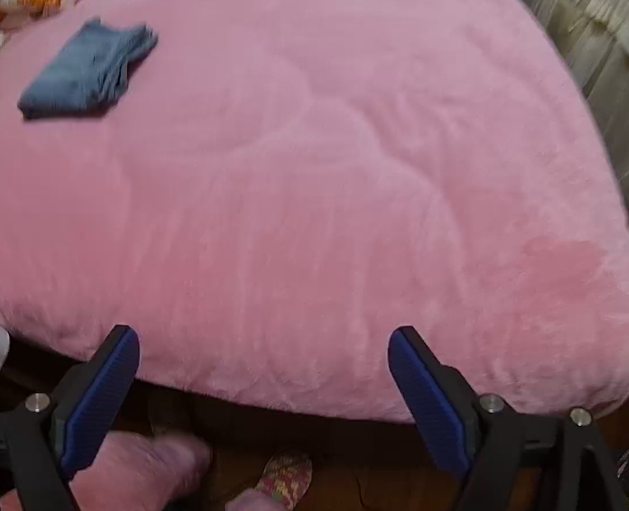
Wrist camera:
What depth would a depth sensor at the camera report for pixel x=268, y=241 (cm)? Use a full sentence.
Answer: The distance from the camera to pixel x=268, y=241 comes out to 42.6cm.
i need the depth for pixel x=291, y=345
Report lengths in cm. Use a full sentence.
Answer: In this image, the depth of pixel x=291, y=345 is roughly 38.1cm.
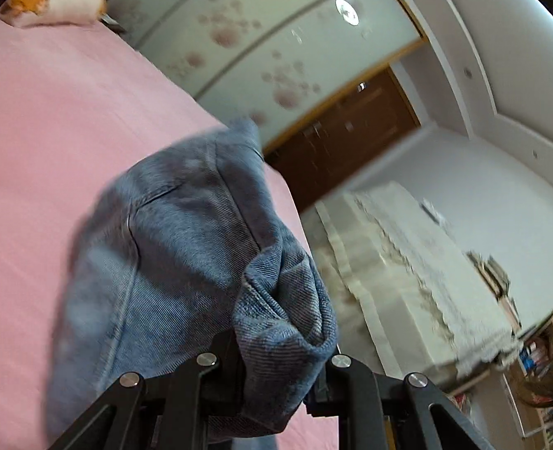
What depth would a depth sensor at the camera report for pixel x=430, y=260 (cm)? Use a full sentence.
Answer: The distance from the camera to pixel x=430, y=260 comes out to 126.7cm.
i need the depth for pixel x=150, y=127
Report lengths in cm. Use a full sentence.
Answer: In this image, the depth of pixel x=150, y=127 is roughly 61.0cm.
